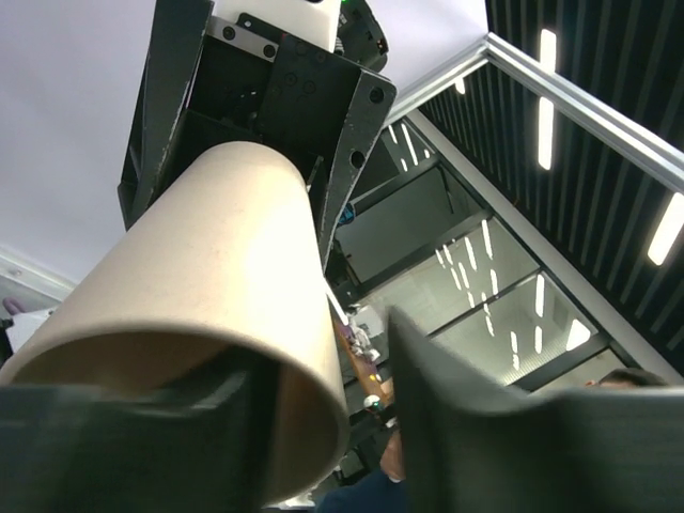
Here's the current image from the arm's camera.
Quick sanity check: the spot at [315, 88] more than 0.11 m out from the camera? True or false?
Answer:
True
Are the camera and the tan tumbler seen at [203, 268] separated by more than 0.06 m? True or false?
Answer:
True
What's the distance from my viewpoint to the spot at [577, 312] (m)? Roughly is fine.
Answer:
4.2 m
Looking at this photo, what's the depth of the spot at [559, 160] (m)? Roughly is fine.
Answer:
3.4 m
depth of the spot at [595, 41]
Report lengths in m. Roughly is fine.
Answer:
2.5 m
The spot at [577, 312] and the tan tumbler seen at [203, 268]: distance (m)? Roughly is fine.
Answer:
4.8 m
